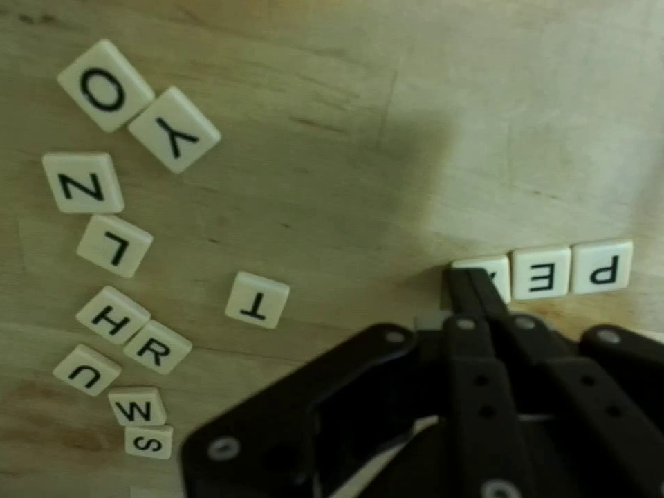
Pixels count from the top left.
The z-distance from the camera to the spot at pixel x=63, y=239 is 174 mm.
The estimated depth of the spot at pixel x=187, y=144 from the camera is 149 mm.
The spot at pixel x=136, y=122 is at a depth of 146 mm.
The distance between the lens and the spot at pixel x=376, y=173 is 154 mm.
